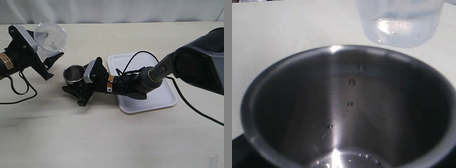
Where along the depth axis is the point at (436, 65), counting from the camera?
10.7 inches or so.
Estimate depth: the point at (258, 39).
12.3 inches or so.
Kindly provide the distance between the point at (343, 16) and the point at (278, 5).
About 6.2 inches apart.
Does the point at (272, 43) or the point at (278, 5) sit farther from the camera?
That's the point at (278, 5).
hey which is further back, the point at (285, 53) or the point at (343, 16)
The point at (343, 16) is further away.
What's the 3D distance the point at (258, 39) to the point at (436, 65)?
~10.0 inches
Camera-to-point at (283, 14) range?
Somewhere near 16.2 inches.
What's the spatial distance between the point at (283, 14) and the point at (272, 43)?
Approximately 5.3 inches.
